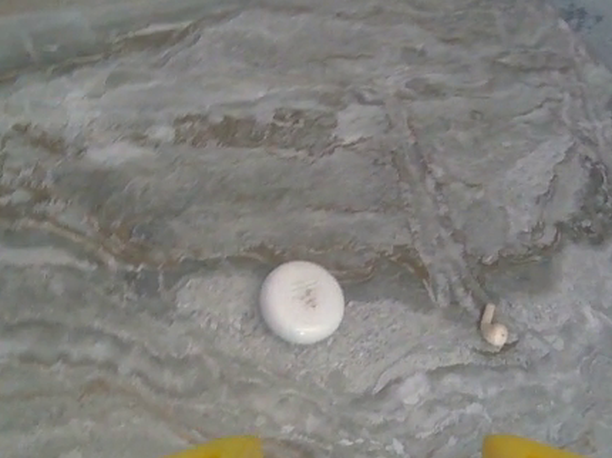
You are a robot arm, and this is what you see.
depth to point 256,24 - 44.4cm.
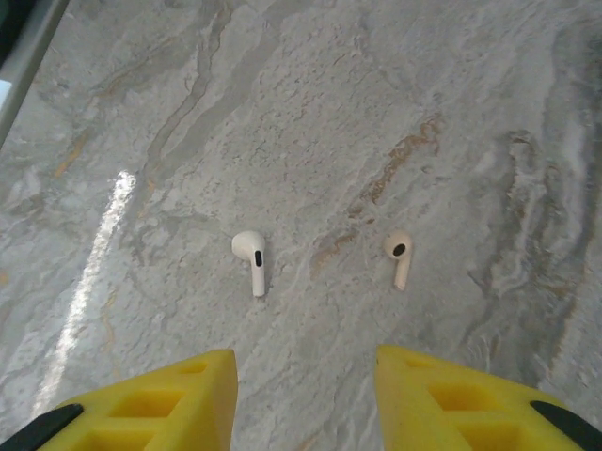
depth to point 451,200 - 21.1cm.
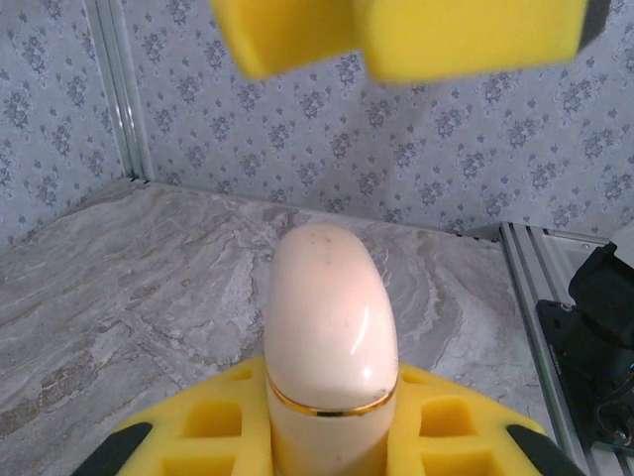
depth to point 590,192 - 61.4cm.
